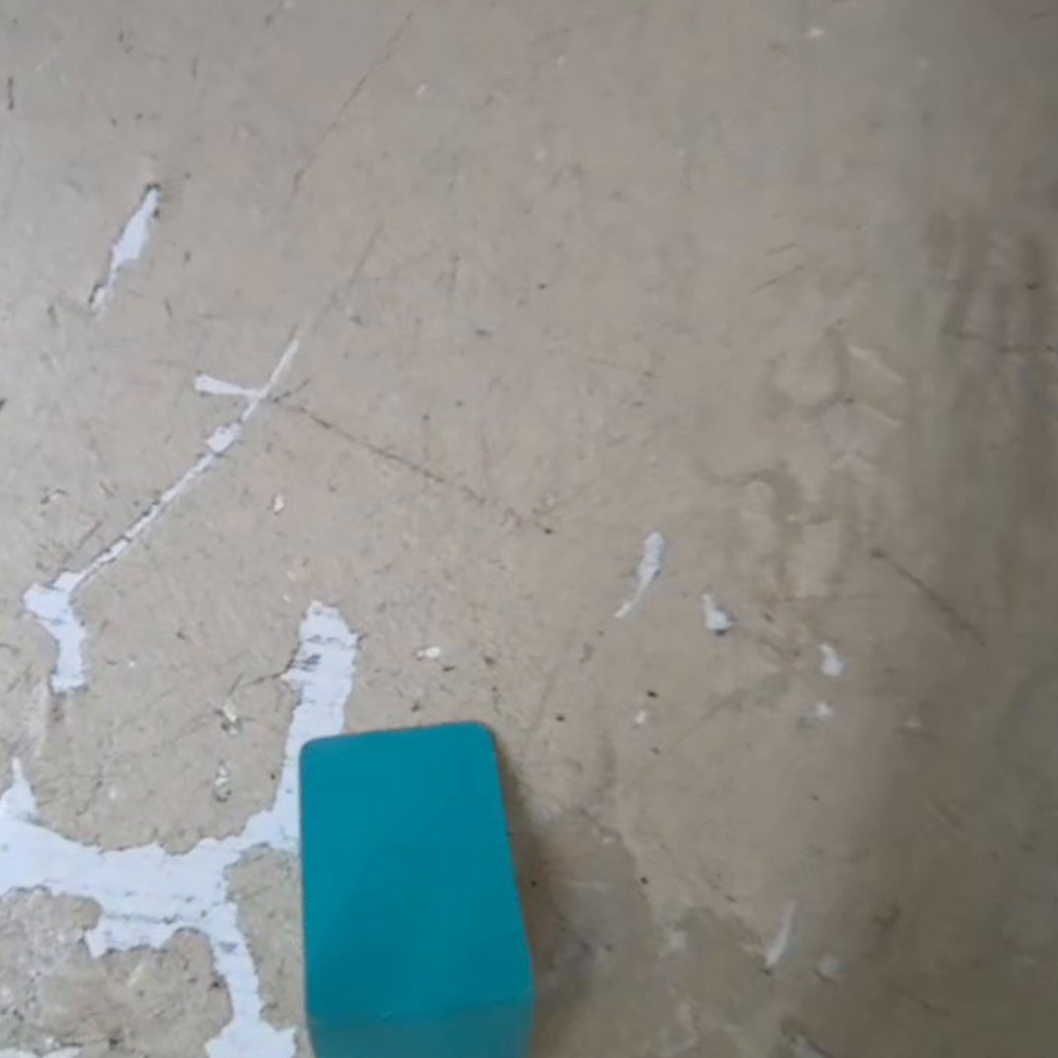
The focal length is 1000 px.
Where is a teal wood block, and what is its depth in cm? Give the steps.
Location: (419, 971)
Edge pixels: (305, 936), (521, 912)
Size in pixels = √((521 − 305)² + (936 − 912)²) = 217 px
True size ≈ 2.9 cm
Distance = focal length × true size / size in pixels = 1000 × 2.9 / 217 = 13.4 cm
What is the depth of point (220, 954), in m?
0.156
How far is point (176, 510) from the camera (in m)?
0.150
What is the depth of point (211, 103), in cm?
14.5
